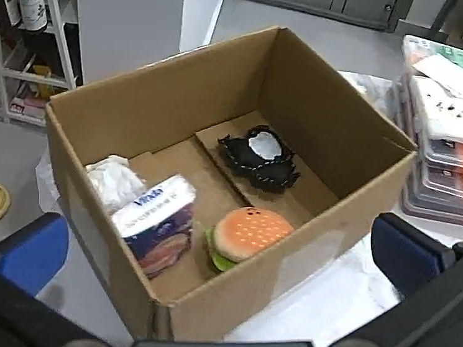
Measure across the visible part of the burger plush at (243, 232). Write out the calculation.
Real span ≈ 5.4 cm
Edges: (209, 252), (277, 213)
Span in the image = sqrt((277 - 209)^2 + (252 - 213)^2) = 78 px
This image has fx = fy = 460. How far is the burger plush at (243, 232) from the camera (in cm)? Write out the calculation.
Depth = focal length * real span / span in the image = 460 * 5.4 / 78 = 31.8 cm
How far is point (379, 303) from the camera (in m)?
0.32
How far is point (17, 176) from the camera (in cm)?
115.6
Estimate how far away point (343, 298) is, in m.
0.32
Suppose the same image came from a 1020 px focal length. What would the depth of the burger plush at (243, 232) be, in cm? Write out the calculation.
Depth = focal length * real span / span in the image = 1020 * 5.4 / 78 = 70.6 cm
